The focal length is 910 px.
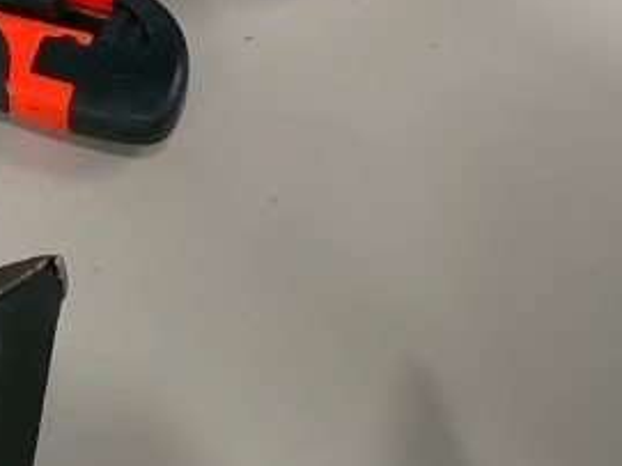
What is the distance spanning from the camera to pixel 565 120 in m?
0.204

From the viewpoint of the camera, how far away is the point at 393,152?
18.7 cm

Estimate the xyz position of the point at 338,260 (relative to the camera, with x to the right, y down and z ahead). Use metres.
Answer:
(0.005, 0.005, 0.170)

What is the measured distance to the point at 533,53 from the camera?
0.213 m

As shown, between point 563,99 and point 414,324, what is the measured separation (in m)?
0.073

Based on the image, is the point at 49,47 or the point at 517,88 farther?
the point at 517,88

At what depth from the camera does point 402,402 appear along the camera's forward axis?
15.8 centimetres

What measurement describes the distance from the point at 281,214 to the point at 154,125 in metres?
0.029

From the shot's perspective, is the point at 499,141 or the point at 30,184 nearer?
the point at 30,184

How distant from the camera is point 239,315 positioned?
159mm

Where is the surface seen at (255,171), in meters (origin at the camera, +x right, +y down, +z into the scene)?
(-0.011, -0.012, 0.176)

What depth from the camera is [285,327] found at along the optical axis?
0.160m

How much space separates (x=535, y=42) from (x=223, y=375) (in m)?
0.115

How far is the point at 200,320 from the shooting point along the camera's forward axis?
0.157 metres

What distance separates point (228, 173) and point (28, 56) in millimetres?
43

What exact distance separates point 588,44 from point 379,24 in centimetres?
5.3

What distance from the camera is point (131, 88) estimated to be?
170 mm

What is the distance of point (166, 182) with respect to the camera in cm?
17.0

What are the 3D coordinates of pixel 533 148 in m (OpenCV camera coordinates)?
(0.048, -0.018, 0.197)
